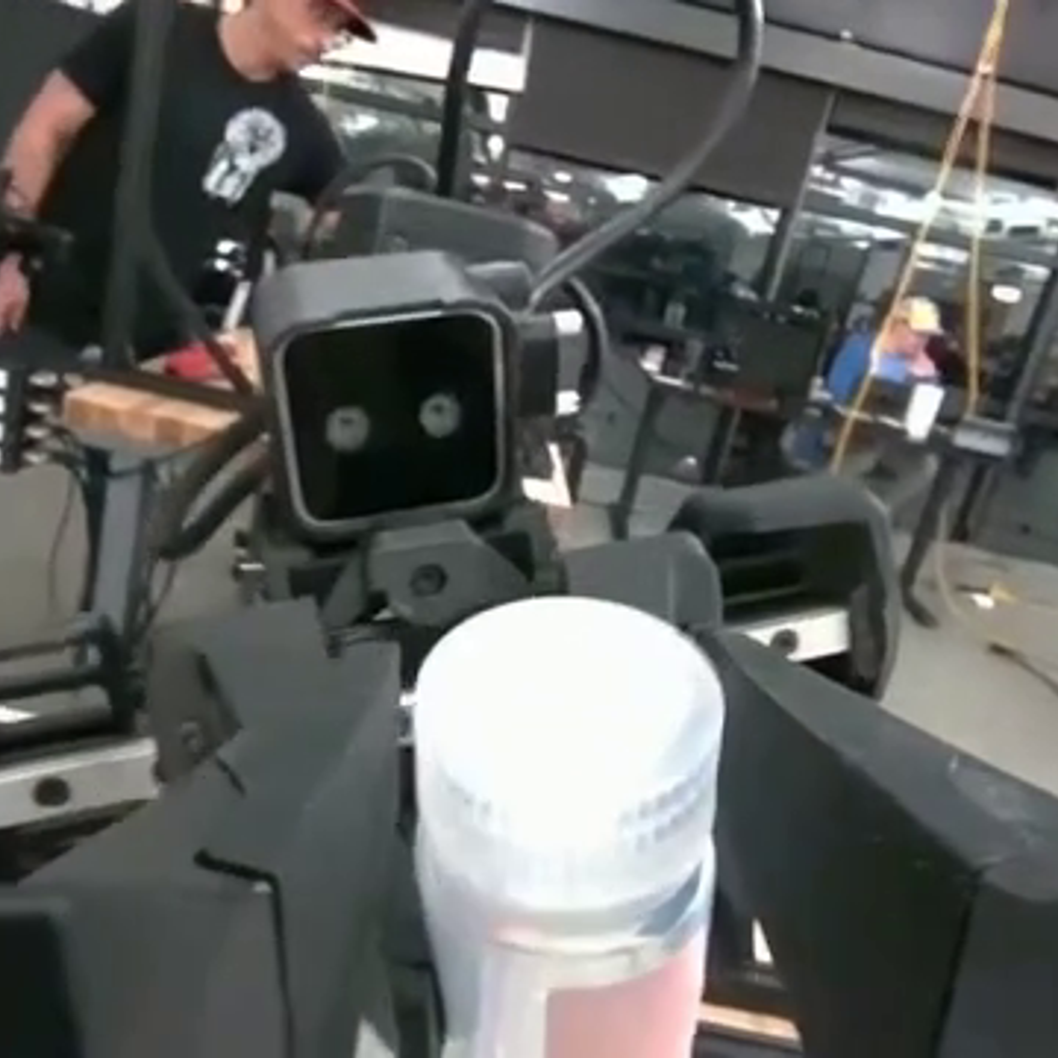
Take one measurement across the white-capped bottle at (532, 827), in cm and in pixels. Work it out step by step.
Physical span ~ 3.0 cm
Edge pixels: (415, 827), (712, 827)
Span in pixels = 712 - 415 = 297 px
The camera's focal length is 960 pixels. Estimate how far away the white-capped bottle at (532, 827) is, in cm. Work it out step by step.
Depth = focal length * physical span / span in pixels = 960 * 3.0 / 297 = 9.7 cm
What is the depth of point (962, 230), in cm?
414.6
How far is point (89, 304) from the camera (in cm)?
166.1
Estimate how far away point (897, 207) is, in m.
4.142
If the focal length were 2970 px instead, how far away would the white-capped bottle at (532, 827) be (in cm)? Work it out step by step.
Depth = focal length * physical span / span in pixels = 2970 * 3.0 / 297 = 30.0 cm
